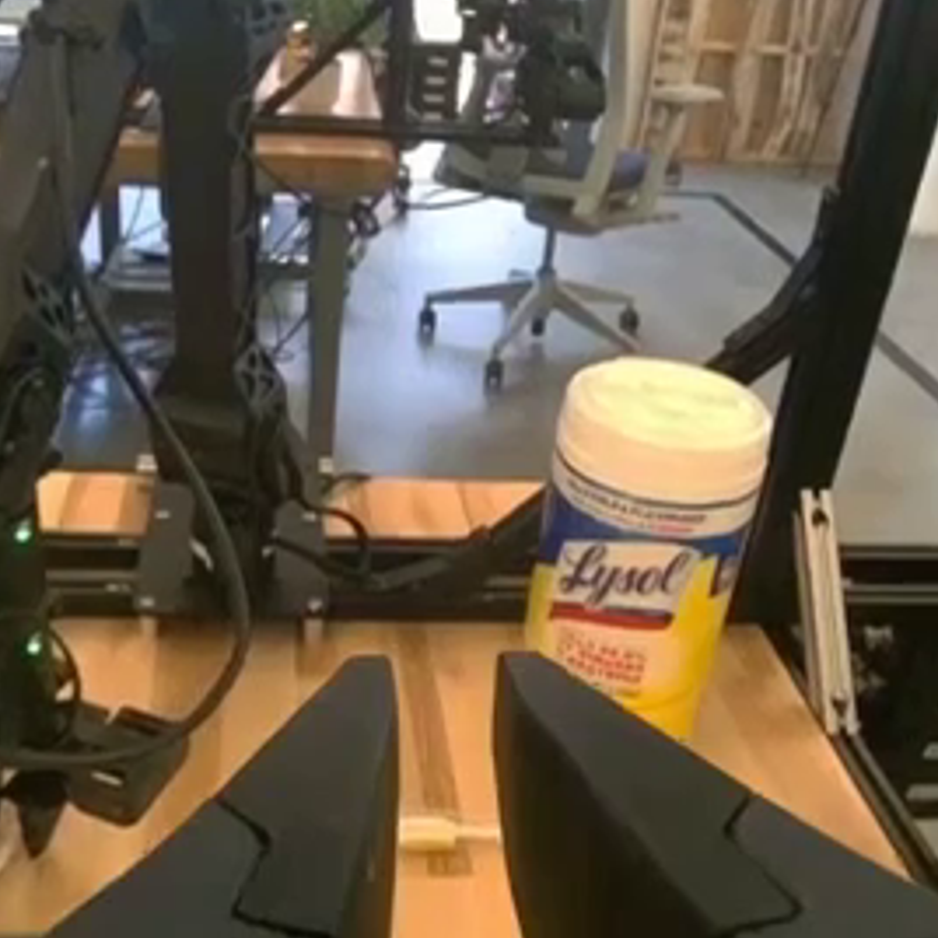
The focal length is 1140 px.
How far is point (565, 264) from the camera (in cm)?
392.6
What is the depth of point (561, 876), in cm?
8.3
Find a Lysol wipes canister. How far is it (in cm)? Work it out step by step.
Pixel: (666, 428)
Edges: (547, 516), (737, 564)
Span in the image = sqrt((737 - 547)^2 + (564 - 516)^2) = 196 px
Actual span ≈ 9.9 cm
Depth = focal length * actual span / span in the image = 1140 * 9.9 / 196 = 57.6 cm
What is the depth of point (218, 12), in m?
0.541
